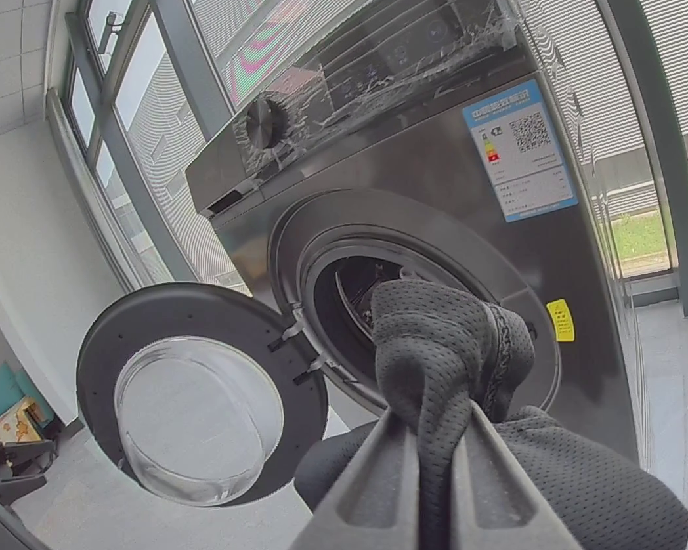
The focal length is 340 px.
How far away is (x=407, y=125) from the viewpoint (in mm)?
284

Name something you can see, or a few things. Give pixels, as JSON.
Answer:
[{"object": "cloth", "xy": [452, 345]}]

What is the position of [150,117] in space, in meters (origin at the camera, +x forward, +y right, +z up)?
(2.006, -1.311, 0.961)

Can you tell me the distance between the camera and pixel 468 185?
28.2 cm

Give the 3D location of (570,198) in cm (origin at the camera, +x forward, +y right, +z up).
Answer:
(23.1, 18.2, 5.8)

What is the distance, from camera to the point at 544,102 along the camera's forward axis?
205 millimetres

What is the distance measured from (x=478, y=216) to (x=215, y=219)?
1.532 feet

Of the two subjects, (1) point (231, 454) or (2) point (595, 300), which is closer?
(2) point (595, 300)

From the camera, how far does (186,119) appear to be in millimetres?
1743

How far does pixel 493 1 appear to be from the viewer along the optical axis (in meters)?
0.180

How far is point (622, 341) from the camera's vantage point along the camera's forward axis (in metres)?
0.276

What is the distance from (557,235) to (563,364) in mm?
164

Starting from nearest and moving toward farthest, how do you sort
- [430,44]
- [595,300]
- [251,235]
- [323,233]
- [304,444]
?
[430,44]
[595,300]
[323,233]
[251,235]
[304,444]

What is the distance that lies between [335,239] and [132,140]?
2.673 meters

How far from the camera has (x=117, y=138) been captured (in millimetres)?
2358

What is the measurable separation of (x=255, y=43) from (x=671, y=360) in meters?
1.697

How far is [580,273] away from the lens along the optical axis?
260 millimetres

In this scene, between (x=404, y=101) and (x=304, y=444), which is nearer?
(x=404, y=101)
